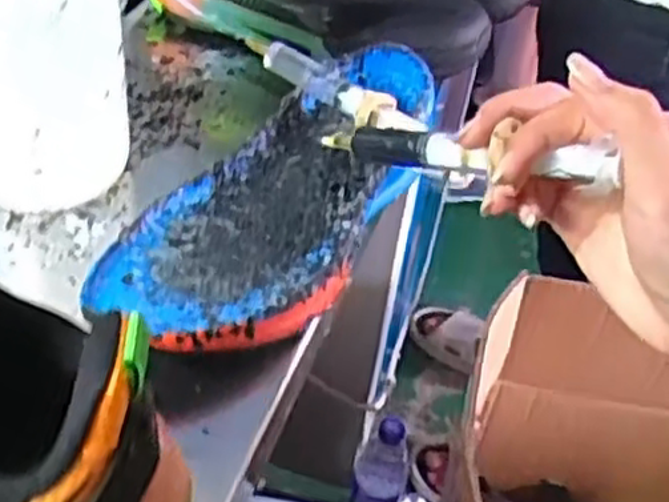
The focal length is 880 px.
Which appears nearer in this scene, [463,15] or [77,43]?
[77,43]

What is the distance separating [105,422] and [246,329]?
0.486 feet

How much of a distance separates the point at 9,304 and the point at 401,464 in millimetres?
889

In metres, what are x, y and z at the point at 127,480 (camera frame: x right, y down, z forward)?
(-0.067, 0.073, 0.286)

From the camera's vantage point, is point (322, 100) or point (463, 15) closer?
point (322, 100)

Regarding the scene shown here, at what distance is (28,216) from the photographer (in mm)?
466

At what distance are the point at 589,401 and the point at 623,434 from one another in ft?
0.231

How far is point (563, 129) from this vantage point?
33.7cm

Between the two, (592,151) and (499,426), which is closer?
(592,151)

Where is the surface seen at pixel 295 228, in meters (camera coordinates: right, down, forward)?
(-0.020, -0.012, 0.455)

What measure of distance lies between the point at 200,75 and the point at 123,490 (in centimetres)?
36.8

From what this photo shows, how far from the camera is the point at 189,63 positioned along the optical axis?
0.608 meters

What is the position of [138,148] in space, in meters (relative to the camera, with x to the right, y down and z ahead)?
(-0.118, -0.062, 0.519)

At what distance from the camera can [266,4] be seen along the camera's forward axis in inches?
23.08

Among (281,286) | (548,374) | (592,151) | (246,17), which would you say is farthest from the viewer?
(548,374)

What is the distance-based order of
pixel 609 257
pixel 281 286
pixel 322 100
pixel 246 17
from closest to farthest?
pixel 609 257
pixel 281 286
pixel 322 100
pixel 246 17

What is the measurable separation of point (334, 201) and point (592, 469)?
2.378 ft

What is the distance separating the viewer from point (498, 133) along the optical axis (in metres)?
0.345

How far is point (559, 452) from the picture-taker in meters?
1.046

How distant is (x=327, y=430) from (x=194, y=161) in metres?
0.551

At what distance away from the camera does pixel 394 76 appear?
0.551 meters

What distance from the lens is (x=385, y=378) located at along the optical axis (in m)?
1.250

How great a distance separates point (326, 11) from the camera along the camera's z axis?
0.571 meters
